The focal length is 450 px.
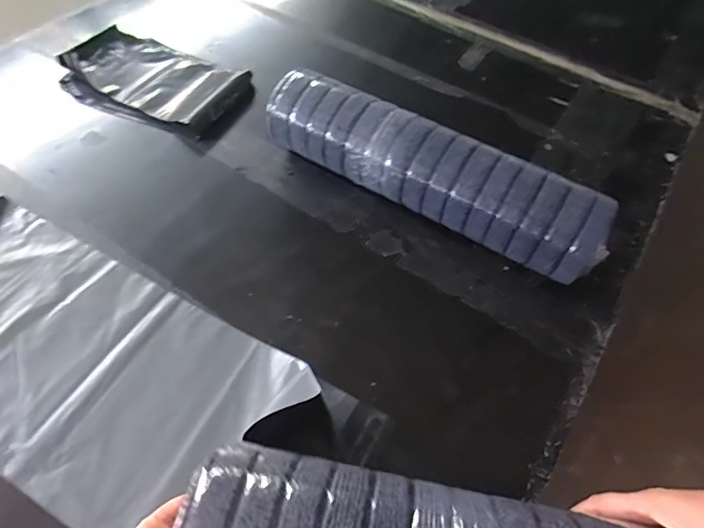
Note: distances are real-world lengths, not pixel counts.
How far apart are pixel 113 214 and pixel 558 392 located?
0.684 meters

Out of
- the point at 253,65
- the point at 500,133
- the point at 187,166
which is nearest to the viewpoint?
the point at 187,166

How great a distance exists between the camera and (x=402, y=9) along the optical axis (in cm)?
109.1

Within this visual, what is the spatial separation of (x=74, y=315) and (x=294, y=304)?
0.286 meters

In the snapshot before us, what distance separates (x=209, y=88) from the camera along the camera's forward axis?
851 millimetres

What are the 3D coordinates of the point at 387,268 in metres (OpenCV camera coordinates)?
(0.052, 0.007, 0.646)

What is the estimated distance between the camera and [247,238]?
66.9cm

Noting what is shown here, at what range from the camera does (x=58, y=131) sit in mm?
817

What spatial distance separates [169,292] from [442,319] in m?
0.373

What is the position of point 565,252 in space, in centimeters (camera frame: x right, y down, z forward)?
(27.2, -1.5, 55.6)

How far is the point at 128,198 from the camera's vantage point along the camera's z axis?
0.722 metres

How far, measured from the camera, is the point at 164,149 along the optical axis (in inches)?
30.84

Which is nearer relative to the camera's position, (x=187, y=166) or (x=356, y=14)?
(x=187, y=166)

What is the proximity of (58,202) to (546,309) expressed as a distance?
748 millimetres

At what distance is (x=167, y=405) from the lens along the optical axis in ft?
1.780

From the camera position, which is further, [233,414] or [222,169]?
[222,169]

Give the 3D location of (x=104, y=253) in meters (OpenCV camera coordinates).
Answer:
(-0.353, -0.015, 0.656)

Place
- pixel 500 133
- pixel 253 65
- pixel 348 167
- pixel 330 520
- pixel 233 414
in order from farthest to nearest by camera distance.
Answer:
pixel 253 65 → pixel 500 133 → pixel 348 167 → pixel 233 414 → pixel 330 520

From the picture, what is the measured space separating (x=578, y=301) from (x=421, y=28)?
0.772 meters

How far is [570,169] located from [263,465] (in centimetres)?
73.3

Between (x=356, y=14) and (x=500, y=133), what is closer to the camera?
(x=500, y=133)

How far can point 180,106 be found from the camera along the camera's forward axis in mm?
836

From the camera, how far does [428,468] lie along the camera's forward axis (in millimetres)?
504
